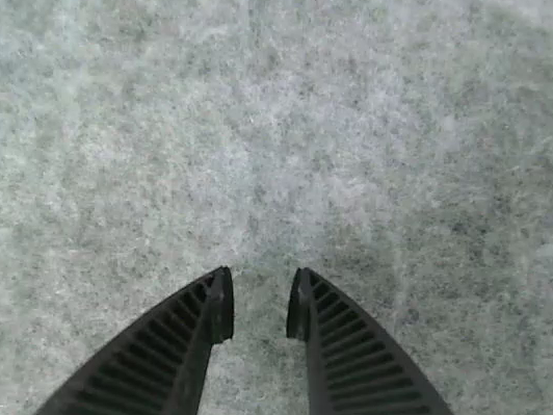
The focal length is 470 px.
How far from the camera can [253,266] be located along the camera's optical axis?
0.14m

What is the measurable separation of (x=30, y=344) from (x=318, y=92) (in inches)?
4.43

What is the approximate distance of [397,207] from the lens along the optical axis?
140 millimetres

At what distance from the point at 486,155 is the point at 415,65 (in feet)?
0.11

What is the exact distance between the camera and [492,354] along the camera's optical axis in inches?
5.38

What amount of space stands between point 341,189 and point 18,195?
0.10 m

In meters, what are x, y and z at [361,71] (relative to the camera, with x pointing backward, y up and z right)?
(-0.143, 0.041, 0.025)

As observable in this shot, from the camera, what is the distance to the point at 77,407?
2.96 inches

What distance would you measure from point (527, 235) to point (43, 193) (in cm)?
14.2

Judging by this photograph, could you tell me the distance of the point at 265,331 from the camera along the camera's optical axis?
13.7cm

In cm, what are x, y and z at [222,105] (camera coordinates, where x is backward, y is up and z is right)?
(-14.2, 3.1, -1.6)

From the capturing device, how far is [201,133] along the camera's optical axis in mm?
142

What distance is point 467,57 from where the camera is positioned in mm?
144

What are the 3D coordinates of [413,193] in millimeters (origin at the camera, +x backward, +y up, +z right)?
(-140, 4, 40)

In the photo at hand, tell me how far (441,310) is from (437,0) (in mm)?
92

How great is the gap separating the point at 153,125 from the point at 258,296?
6.0cm

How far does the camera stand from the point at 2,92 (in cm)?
14.2

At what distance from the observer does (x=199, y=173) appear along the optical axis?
0.461 ft
